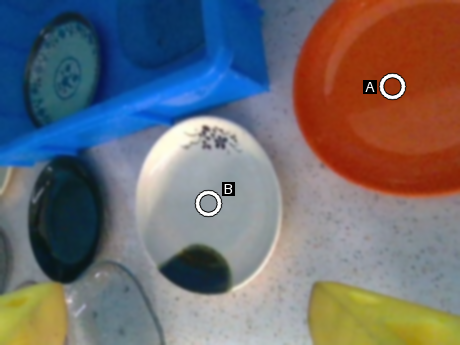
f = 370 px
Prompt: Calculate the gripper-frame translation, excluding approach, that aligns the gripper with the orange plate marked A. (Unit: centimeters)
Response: Right 13.8cm, up 1.1cm.

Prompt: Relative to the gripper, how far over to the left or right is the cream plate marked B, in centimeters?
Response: Right 2.2cm.

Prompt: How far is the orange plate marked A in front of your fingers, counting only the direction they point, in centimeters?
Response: ~17.3cm.

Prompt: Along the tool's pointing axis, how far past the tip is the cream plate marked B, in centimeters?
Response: ~21.4cm.

